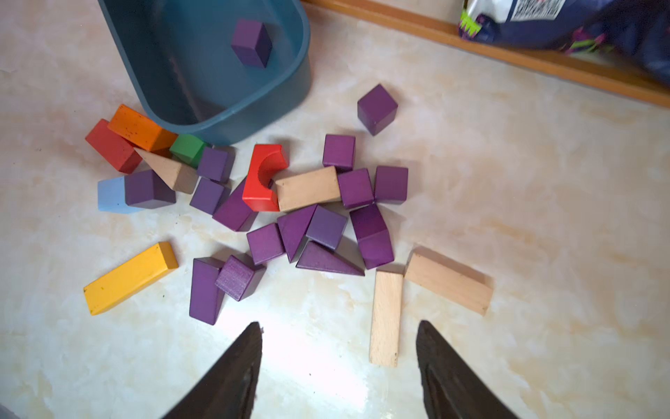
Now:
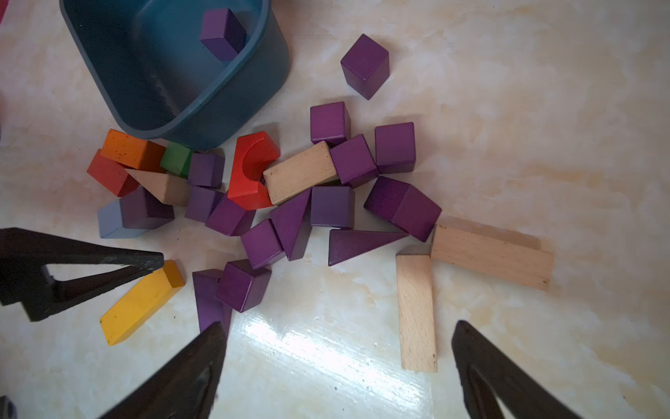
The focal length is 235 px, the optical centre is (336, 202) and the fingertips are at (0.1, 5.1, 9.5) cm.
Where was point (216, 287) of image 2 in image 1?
[217, 276]
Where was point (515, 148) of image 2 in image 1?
[479, 203]
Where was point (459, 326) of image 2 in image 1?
[421, 327]
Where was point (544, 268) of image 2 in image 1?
[485, 298]
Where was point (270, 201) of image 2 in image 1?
[278, 208]
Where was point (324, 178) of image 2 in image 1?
[329, 198]
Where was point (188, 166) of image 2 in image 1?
[199, 157]
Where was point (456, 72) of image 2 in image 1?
[446, 131]
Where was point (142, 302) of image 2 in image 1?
[134, 278]
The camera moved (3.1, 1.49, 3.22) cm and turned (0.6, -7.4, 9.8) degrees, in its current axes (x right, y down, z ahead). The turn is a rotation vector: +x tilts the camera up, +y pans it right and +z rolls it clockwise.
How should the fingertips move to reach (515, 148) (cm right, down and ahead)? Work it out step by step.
Match in image 1: (479, 203)
Lens distortion: small, but non-square pixels can throw off triangulation
Depth ≈ 18.3 cm
Right of the camera ≈ 14.0 cm
Down from the camera ≈ -3.9 cm
Offset = (right, down, depth) - fingertips = (14.0, -3.9, 18.3) - (0.1, 5.1, 9.5) = (13.9, -9.0, 8.8) cm
Would closing now pinch that exact spot? no
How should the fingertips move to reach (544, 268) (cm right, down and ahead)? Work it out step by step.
Match in image 1: (485, 298)
Lens distortion: small, but non-square pixels can throw off triangulation
Depth ≈ 15.6 cm
Right of the camera ≈ 13.9 cm
Down from the camera ≈ 4.1 cm
Offset = (right, down, depth) - fingertips = (13.9, 4.1, 15.6) - (0.1, 5.1, 9.5) = (13.8, -1.0, 6.1) cm
Would closing now pinch that exact spot? no
